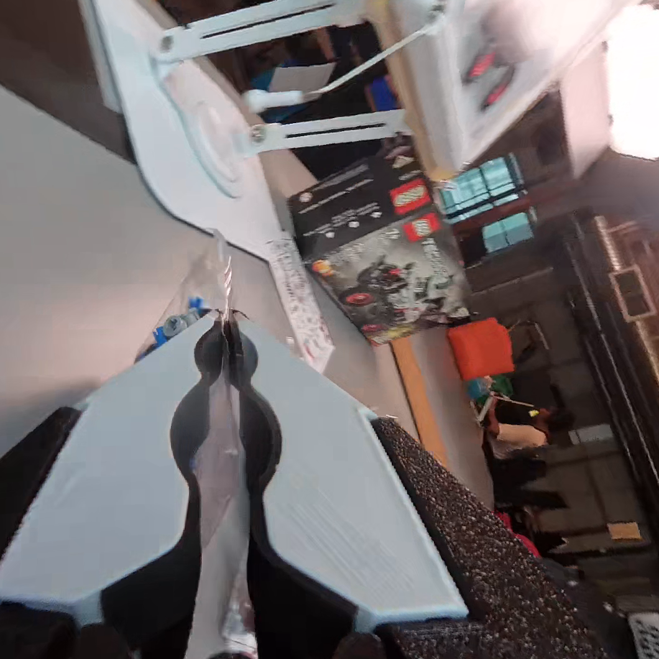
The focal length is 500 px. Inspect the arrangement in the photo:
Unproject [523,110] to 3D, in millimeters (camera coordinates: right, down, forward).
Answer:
(149, -180, 483)

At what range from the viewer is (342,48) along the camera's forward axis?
3.163 m

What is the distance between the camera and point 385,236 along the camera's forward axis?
52.9 cm

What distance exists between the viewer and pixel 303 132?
1.494 ft

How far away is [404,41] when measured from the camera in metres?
0.260

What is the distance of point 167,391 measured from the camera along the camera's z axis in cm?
9.6

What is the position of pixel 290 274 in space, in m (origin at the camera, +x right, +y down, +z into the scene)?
(-0.046, -0.049, 0.480)

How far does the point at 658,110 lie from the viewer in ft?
2.448

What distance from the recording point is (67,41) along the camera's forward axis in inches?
9.92

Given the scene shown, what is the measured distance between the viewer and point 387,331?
0.713 m

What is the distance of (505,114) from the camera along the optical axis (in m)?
0.459
